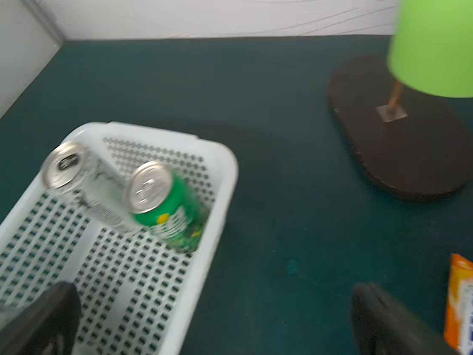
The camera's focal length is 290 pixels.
Euclidean distance to the basket at (139, 284) from fingertips (centimetres) = 31
required lateral move for the green can at (165, 204) = left
forward fingertip travel left to the green can at (165, 204) (centimetres) = 18
